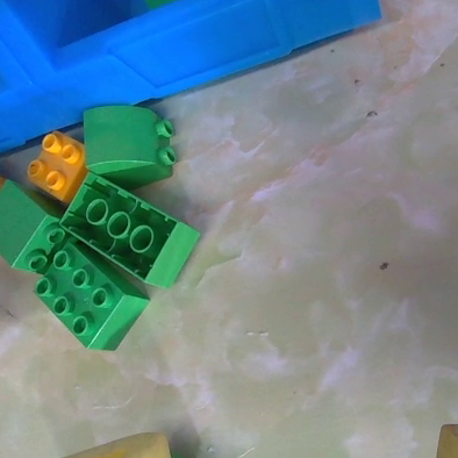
[request] Suppose a bug flipped the camera feed horizontally. Would the green brick at pixel (x=127, y=138) then show up to the left or right of the orange block at pixel (x=57, y=171)? Answer in JSON.
[reply] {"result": "left"}
[request] To centre the green lego at pixel (x=117, y=223) in a zoomed-in view, which direction should the view window pan, left or right? Answer in JSON.
[reply] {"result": "left"}
[request] With y growing downward, would a filter keeping objects whose y is greater than the y of the green brick at pixel (x=127, y=138) keep the green lego at pixel (x=117, y=223)? Answer in JSON.
[reply] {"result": "yes"}
[request] For someone behind the camera facing the same way, is the orange block at pixel (x=57, y=171) on their left-hand side? Answer in JSON.
[reply] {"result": "yes"}
